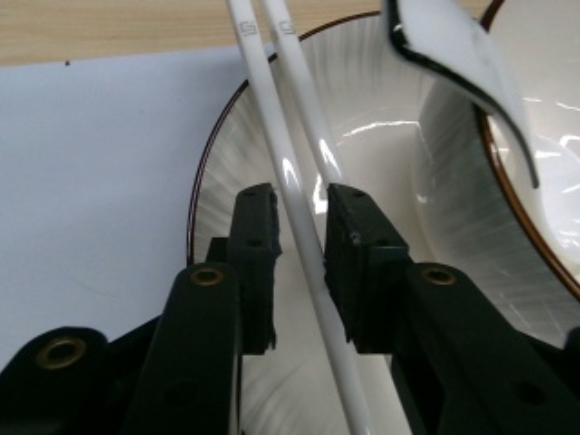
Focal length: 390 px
Q1. ok so the spot at pixel column 444, row 93 and the saucer at column 252, row 153, which one is further away from the camera in this shot
A1. the saucer at column 252, row 153

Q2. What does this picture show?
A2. A black robot gripper is positioned around a white chopstick, with another chopstick beside it, above white dark-rimmed bowls and a white spoon-like utensil.

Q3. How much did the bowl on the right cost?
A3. Can't tell from the photo.

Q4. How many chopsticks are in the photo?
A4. Two chopsticks.

Q5. Does the spot at pixel column 361, row 149 or the spot at pixel column 71, row 270 sit farther from the camera?
A5. the spot at pixel column 361, row 149

